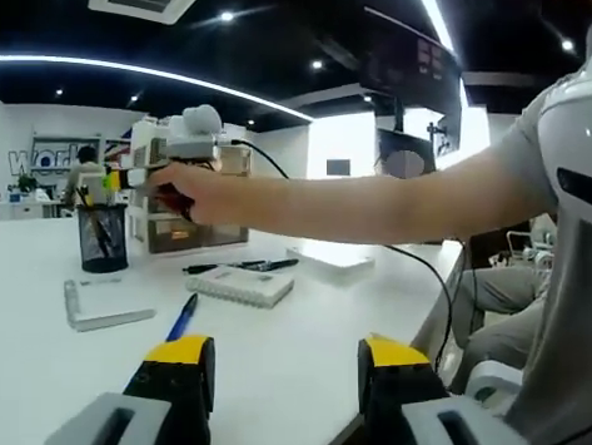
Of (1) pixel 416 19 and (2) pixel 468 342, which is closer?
(2) pixel 468 342

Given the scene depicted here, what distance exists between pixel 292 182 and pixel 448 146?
180.0 centimetres

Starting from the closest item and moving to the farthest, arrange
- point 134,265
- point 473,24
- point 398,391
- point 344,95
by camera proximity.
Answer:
point 398,391 → point 134,265 → point 473,24 → point 344,95

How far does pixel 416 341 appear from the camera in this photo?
8.32 inches

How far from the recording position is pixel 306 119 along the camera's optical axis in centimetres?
551.3

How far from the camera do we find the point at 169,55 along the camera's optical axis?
290.0 cm

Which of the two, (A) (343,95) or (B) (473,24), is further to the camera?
(A) (343,95)

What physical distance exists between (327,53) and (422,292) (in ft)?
12.562

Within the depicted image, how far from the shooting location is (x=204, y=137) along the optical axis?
0.315 metres

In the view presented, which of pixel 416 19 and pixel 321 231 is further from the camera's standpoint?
pixel 416 19

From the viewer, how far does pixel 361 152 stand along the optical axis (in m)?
5.037

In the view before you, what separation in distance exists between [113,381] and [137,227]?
1.360ft

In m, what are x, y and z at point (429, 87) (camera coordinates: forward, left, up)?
(0.903, -0.572, 0.561)

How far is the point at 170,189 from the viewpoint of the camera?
1.104 ft

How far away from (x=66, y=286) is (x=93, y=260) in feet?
0.330

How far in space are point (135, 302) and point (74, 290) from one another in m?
0.083

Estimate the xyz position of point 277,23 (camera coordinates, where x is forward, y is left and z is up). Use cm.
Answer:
(248.7, 20.4, 236.3)

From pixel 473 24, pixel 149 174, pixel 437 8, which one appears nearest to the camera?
pixel 149 174

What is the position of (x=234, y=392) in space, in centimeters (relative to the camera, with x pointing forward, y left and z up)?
(13.8, 3.7, -10.7)

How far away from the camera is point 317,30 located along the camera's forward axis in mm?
2655

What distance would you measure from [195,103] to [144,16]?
3447 mm

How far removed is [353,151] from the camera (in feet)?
16.807

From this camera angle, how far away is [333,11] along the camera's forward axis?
7.365ft
